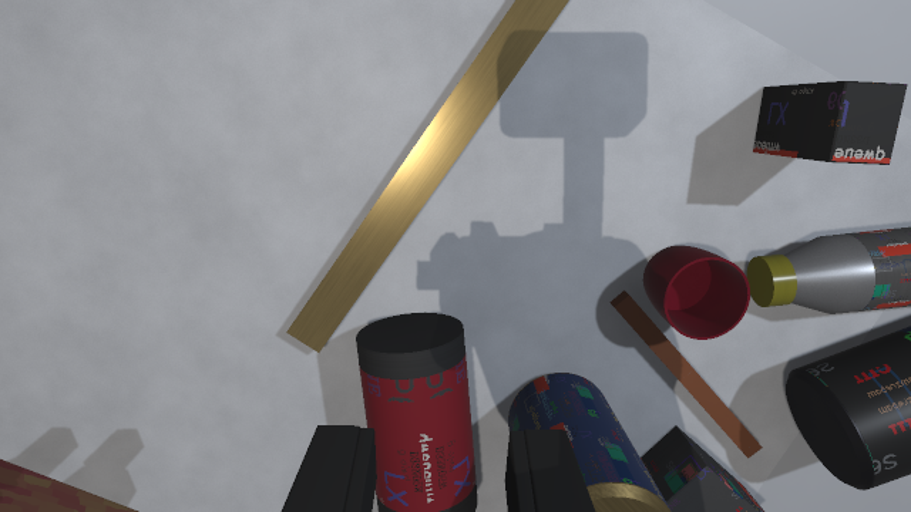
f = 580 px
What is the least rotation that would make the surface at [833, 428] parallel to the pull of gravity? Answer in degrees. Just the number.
0
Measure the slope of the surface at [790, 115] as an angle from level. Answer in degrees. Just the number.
90
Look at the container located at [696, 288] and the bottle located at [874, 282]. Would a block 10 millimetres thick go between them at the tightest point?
yes
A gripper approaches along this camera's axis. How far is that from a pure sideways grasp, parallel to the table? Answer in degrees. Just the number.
76
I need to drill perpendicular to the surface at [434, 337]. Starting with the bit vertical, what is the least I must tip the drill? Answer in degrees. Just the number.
90
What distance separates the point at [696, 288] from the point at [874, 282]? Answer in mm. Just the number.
90
